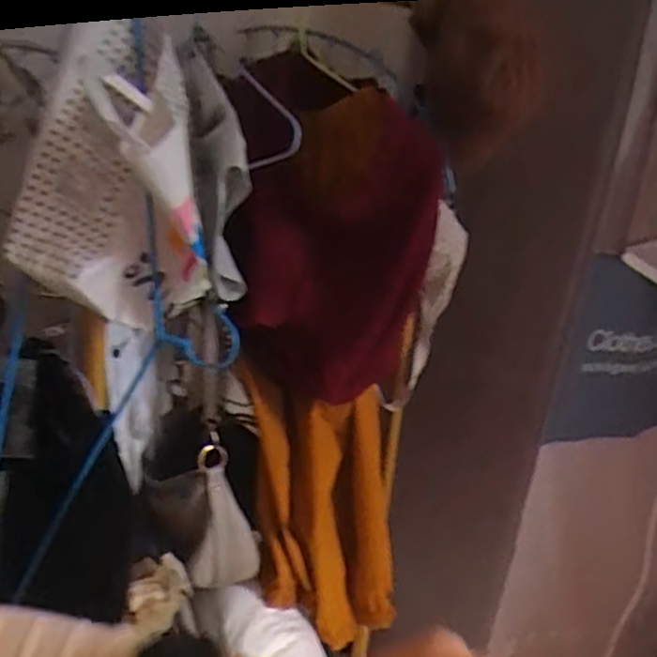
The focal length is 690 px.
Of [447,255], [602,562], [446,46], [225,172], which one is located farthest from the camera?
[602,562]

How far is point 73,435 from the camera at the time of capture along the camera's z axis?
0.835m

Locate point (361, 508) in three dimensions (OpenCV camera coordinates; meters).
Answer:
(0.050, 0.271, 1.047)

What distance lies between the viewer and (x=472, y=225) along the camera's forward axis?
1016mm

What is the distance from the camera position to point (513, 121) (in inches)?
36.42

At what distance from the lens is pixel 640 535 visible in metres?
1.333

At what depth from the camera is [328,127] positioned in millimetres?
868

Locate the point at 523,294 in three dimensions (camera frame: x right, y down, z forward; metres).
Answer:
(0.297, -0.052, 1.061)

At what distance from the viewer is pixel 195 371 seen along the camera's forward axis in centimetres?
104.4

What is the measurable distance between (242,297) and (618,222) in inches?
21.54

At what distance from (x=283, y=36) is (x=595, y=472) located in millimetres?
911

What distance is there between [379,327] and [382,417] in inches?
10.56

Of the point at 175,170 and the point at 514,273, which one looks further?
the point at 514,273

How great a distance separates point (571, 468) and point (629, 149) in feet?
1.719

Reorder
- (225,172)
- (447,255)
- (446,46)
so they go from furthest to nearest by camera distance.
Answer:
1. (447,255)
2. (446,46)
3. (225,172)

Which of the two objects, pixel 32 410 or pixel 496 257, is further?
pixel 496 257

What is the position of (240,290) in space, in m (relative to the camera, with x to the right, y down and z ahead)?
(-0.111, -0.048, 0.877)

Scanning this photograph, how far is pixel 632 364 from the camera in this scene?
114.4 cm

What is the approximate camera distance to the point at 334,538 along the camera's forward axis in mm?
1027

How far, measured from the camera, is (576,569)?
4.293ft

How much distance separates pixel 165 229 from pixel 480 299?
564 millimetres

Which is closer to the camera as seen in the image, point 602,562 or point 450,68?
point 450,68

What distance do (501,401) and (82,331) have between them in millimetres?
656
